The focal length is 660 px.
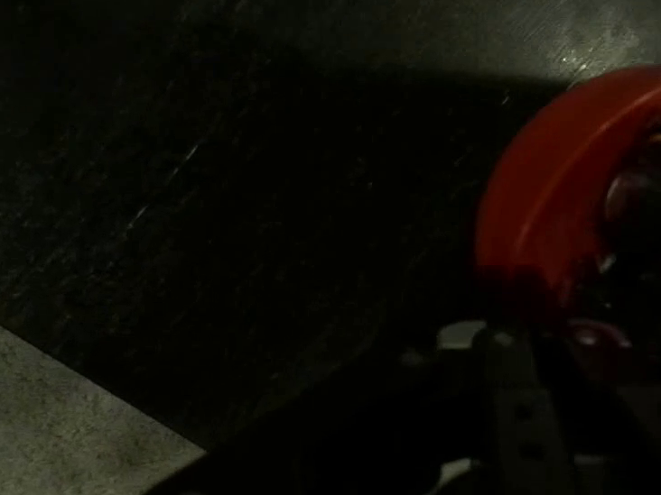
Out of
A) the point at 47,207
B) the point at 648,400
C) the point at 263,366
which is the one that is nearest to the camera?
the point at 648,400

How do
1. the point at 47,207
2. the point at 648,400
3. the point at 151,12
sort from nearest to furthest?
the point at 648,400, the point at 151,12, the point at 47,207

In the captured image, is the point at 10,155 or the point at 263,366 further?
the point at 263,366

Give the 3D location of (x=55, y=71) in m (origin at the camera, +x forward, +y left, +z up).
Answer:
(0.367, 0.146, 0.094)

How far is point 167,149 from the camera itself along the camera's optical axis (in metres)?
0.385

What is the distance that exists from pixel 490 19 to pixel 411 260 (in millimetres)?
154

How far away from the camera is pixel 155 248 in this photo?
403mm

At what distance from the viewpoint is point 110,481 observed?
93.8cm

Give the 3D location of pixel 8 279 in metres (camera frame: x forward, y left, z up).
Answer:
(0.401, 0.184, -0.018)

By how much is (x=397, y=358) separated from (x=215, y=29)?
0.294 metres

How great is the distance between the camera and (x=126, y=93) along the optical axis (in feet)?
1.226

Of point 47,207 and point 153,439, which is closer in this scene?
point 47,207

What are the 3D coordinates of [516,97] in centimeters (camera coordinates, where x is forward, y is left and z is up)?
(39.3, -11.4, 9.1)

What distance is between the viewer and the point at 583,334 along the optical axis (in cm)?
12.6

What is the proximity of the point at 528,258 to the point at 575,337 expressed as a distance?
1.58 inches

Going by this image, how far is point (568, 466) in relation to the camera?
85 mm

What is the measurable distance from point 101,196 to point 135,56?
8.1cm

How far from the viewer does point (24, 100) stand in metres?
0.370

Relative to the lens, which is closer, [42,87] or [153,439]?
[42,87]

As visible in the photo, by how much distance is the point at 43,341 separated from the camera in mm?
415

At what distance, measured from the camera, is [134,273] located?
40.7 centimetres

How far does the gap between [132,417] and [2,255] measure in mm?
568

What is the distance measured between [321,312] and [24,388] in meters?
0.608
